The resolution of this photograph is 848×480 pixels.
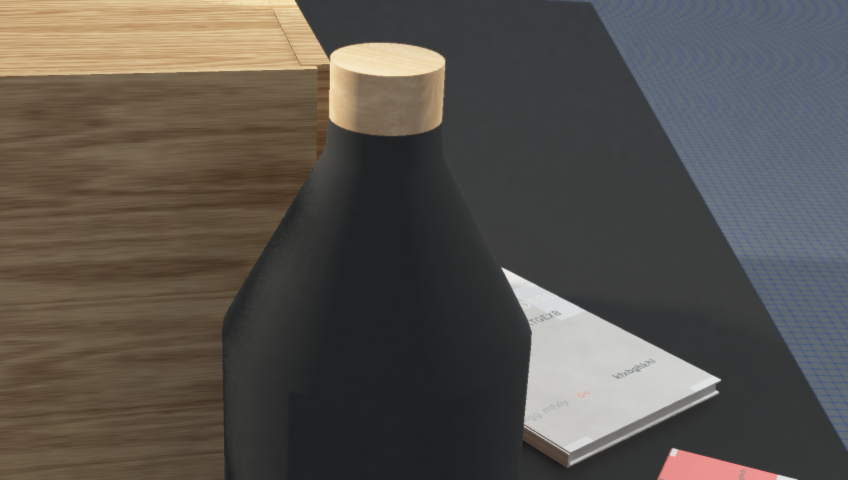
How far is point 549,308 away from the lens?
2.900ft

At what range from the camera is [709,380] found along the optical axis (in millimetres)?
805

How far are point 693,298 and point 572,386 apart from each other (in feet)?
0.584

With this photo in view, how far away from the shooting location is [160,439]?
1.566 ft

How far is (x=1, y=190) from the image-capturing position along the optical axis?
0.426m

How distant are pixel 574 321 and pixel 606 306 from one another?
0.052 meters

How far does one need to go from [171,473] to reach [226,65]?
0.507 ft

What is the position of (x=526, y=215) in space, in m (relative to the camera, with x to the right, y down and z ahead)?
(0.082, -0.020, 1.053)

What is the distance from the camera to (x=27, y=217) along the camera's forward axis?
43.2cm

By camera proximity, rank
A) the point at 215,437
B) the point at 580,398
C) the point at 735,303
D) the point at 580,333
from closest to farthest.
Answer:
the point at 215,437
the point at 580,398
the point at 580,333
the point at 735,303

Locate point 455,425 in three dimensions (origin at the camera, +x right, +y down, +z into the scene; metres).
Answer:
(0.008, 0.049, 0.345)

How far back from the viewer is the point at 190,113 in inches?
16.93

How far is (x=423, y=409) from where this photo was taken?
33.9cm

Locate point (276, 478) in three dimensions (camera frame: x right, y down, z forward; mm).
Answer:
(-40, 64, 355)

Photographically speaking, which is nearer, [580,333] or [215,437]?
[215,437]

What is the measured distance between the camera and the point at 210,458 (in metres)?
0.486

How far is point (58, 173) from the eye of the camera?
42.8 cm

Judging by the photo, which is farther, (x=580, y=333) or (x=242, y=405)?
(x=580, y=333)

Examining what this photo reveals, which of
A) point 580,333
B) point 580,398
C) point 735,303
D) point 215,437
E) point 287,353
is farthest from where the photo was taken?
point 735,303

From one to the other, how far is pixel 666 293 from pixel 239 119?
0.558 metres

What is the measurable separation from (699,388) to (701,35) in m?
3.564

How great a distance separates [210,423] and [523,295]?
44.6 cm
